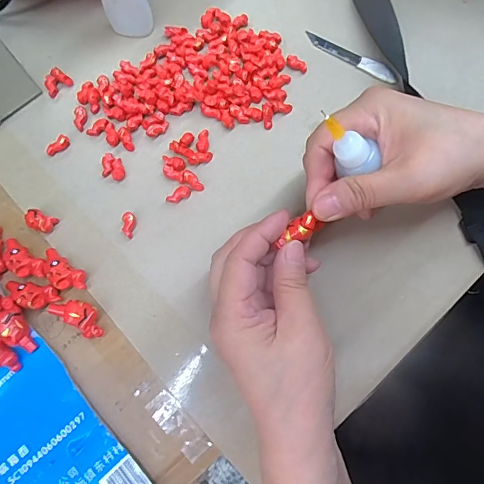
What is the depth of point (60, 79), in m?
0.314
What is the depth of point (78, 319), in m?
0.261
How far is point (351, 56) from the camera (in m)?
0.316
